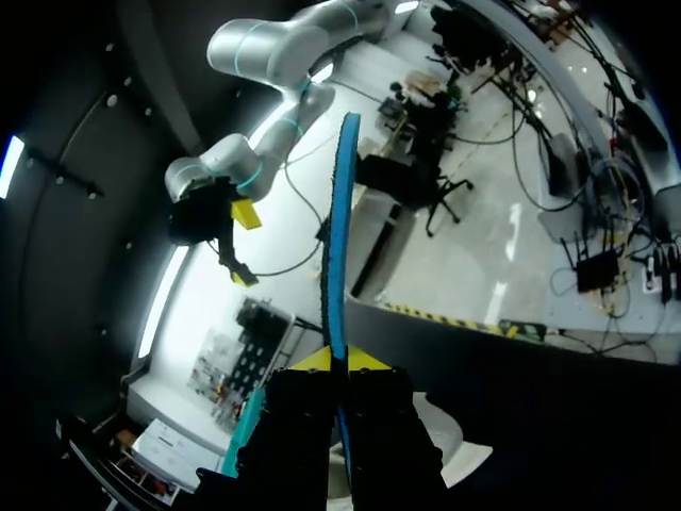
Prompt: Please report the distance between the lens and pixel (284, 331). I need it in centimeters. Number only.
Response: 255.4

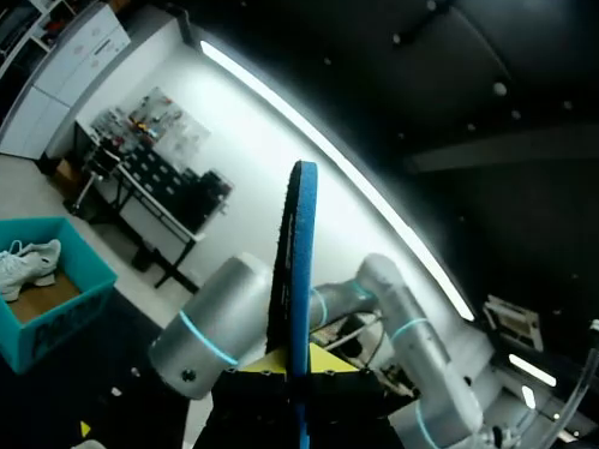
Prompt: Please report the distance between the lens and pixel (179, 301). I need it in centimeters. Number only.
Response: 257.6

